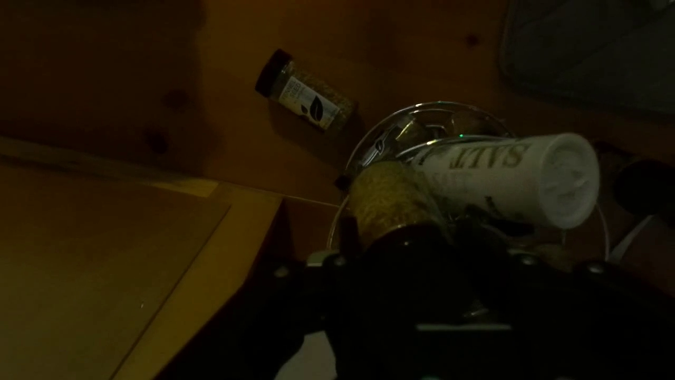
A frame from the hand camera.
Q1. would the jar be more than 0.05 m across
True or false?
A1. False.

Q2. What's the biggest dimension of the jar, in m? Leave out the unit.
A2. 0.089

